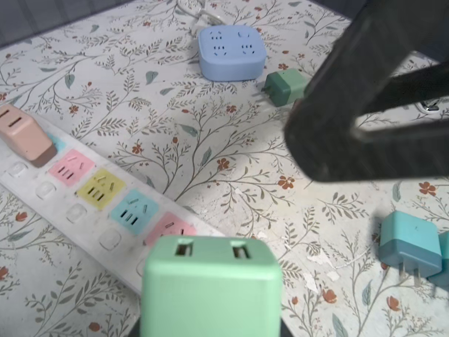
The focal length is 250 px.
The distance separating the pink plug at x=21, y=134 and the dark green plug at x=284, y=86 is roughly 0.301 m.
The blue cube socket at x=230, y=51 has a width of 0.099 m.
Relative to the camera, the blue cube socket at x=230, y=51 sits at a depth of 0.365 m.
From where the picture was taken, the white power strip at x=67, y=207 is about 0.231 m away.
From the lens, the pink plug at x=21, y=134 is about 0.220 m away.
